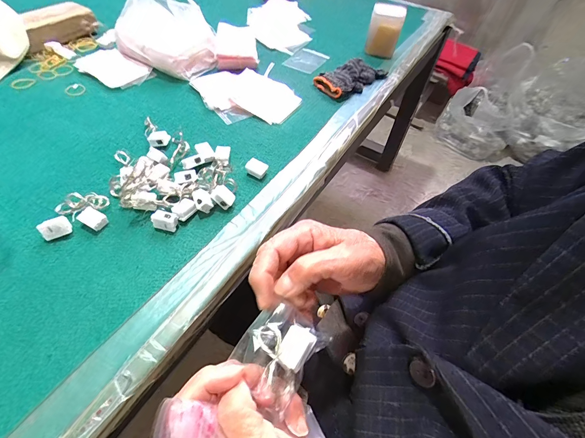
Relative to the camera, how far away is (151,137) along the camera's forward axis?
1.462 feet

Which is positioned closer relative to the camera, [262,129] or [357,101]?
[262,129]

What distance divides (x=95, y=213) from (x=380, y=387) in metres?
0.349

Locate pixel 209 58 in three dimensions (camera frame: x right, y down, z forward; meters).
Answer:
(-0.157, -0.305, 0.582)

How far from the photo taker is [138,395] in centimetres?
27.0

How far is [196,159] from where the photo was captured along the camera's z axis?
416mm

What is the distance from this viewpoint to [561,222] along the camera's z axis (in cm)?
16.3

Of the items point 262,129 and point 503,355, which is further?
point 262,129

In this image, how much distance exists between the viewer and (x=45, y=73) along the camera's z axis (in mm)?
550

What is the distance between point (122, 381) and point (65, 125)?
40.0cm

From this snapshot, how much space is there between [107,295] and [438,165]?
1.368 metres

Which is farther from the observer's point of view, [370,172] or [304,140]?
[370,172]

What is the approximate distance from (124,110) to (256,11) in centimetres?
45.3

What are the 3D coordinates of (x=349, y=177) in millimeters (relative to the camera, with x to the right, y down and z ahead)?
(240, -178, 1297)

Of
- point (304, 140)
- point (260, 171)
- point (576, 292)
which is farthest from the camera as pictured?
point (304, 140)

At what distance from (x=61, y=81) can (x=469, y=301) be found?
680 mm

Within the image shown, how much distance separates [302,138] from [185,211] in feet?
0.723

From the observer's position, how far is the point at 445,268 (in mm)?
234

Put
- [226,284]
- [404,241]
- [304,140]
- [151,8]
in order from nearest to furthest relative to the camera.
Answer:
[404,241] → [226,284] → [304,140] → [151,8]

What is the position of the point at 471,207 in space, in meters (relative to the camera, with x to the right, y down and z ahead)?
(0.167, -0.011, 0.288)

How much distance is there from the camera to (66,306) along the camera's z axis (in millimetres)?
306

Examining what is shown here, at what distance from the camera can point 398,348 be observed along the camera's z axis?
0.680ft

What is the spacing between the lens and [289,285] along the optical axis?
22.6 cm
